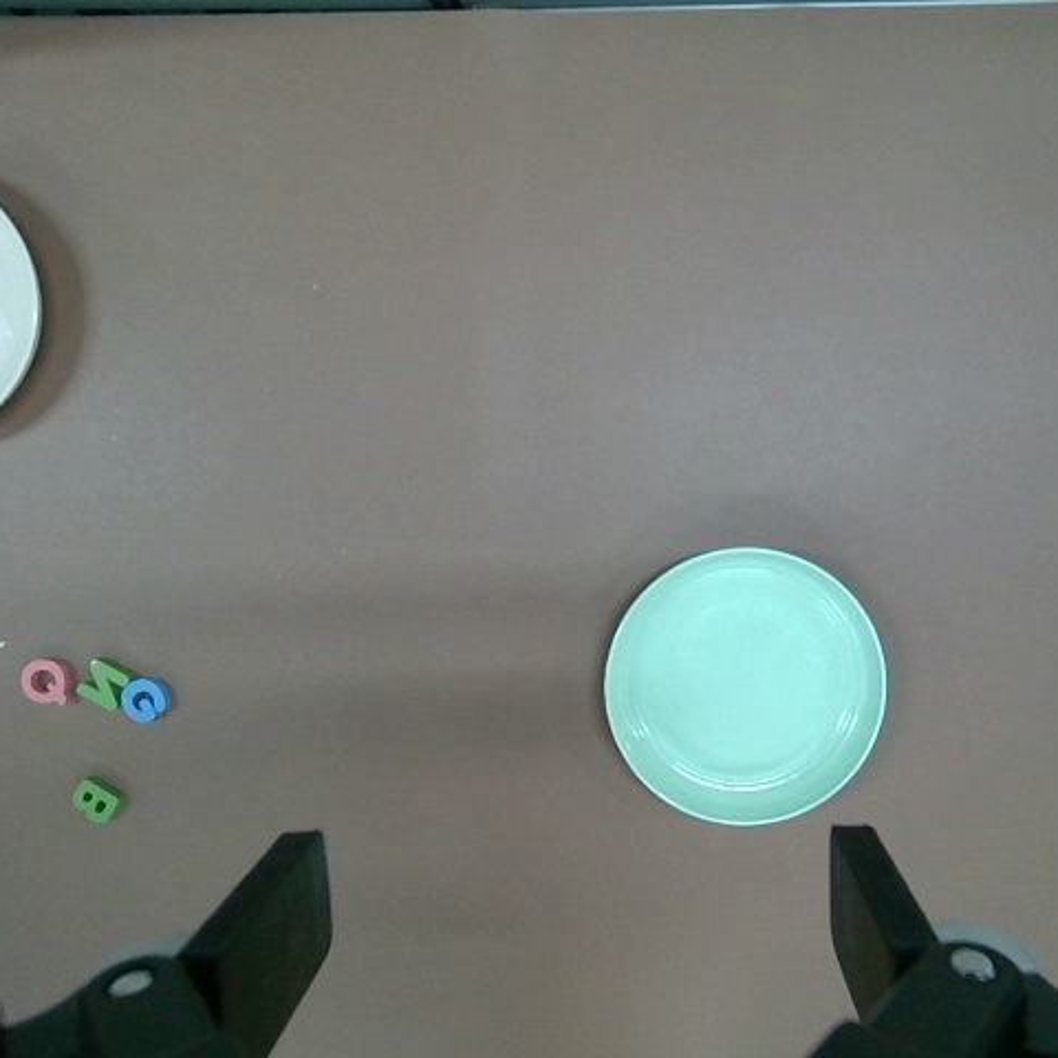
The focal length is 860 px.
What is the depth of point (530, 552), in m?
0.618
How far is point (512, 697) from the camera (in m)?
0.624
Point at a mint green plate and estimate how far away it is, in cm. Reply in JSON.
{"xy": [746, 666], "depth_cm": 61.6}
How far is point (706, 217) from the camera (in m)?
0.604
